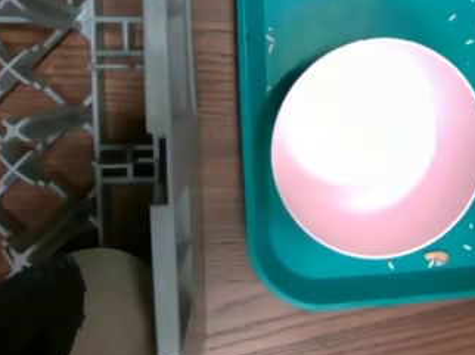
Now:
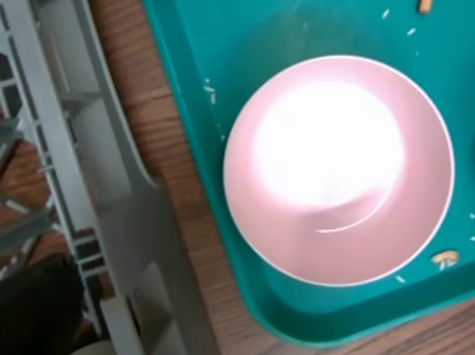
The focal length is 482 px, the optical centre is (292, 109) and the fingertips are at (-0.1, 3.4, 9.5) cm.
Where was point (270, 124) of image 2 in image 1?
[326, 88]
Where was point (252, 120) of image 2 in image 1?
[315, 79]
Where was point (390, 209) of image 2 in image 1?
[405, 200]
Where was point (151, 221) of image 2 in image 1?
[191, 147]
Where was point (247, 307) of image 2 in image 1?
[247, 252]
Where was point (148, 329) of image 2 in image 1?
[178, 245]
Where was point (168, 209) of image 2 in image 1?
[198, 141]
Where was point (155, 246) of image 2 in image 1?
[190, 172]
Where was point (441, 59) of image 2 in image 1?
out of view
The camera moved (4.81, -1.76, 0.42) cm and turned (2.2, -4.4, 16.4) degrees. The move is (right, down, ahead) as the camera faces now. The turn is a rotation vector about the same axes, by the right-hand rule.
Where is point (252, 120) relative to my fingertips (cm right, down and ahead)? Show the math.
In image 1: (315, 79)
Lens distortion: small
Without the rotation = (315, 79) rotated by (-2.2, 4.4, -16.4) degrees = (345, 87)
Parallax in x = 345 - 252 = 93 px
Pixels from centre = 345 - 292 = 53 px
Depth = (focal length · move right - pixels from centre · move ahead) / parallax = (482 · 4.81 - 53 · 0.42) / 93 = (2318.42 - 22.26) / 93 = 2296.16 / 93 = 24.7 cm
Right of the camera = (x - centre x) · depth / focal length = (252 - 292) · 24.7 / 482 = -2.0 cm
Down from the camera = (y - centre y) · depth / focal length = (120 - 109) · 24.7 / 482 = 0.6 cm
Offset = (right, down, depth) - fingertips = (-2.0, 0.6, 24.7) - (-0.1, 3.4, 9.5) = (-1.9, -2.8, 15.2) cm
Between the fingers? no
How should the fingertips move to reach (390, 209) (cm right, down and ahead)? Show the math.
In image 1: (405, 200)
Lens distortion: small
Without the rotation = (405, 200) rotated by (-2.2, 4.4, -16.4) degrees = (470, 179)
Parallax in x = 470 - 390 = 80 px
Pixels from centre = 470 - 292 = 178 px
Depth = (focal length · move right - pixels from centre · move ahead) / parallax = (482 · 4.81 - 178 · 0.42) / 80 = (2318.42 - 74.76) / 80 = 2243.66 / 80 = 28.0 cm
Right of the camera = (x - centre x) · depth / focal length = (390 - 292) · 28.0 / 482 = 5.7 cm
Down from the camera = (y - centre y) · depth / focal length = (209 - 109) · 28.0 / 482 = 5.8 cm
Offset = (right, down, depth) - fingertips = (5.7, 5.8, 28.0) - (-0.1, 3.4, 9.5) = (5.8, 2.4, 18.5) cm
Between the fingers? no
